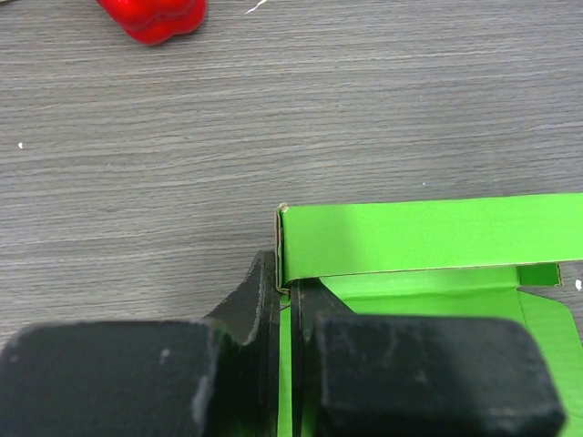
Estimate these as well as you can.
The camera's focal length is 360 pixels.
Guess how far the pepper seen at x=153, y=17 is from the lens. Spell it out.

Eighteen centimetres.

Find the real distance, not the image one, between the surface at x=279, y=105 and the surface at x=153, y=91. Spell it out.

Seven centimetres.

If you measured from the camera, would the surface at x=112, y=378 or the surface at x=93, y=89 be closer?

The surface at x=112, y=378.

